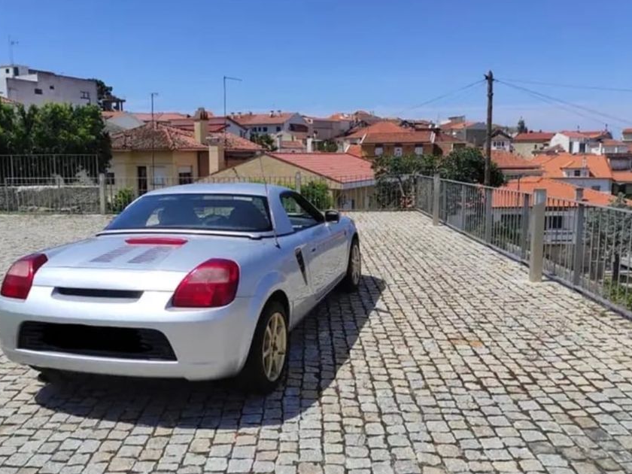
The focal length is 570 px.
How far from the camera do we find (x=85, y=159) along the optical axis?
1985 cm

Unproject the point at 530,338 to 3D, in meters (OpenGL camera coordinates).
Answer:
(1.98, -0.93, -5.33)

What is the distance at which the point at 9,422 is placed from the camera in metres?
3.60

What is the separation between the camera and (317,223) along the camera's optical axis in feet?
18.8

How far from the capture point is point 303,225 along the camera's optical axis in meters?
5.42

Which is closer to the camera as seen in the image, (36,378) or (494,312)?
(36,378)

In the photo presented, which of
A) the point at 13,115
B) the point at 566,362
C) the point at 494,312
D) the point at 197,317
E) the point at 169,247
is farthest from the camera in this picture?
the point at 13,115

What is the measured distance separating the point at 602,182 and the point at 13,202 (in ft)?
229

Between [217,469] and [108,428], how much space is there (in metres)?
0.89

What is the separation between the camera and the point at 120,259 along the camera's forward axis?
146 inches

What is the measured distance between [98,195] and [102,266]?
15597 millimetres

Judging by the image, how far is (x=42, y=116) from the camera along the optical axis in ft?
79.3

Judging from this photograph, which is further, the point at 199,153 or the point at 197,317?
the point at 199,153

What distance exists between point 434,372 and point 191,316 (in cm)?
209

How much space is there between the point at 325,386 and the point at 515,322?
2.55 metres

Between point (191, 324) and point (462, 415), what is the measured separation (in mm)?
1830

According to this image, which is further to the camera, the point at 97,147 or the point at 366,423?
the point at 97,147

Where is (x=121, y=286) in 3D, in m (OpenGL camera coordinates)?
(-1.17, -0.30, -3.42)

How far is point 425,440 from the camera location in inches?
133

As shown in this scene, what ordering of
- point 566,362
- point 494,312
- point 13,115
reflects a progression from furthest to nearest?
point 13,115, point 494,312, point 566,362

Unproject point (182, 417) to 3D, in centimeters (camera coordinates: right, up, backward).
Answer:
(-86, -116, -369)

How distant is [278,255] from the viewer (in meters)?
4.27

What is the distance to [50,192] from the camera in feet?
60.0
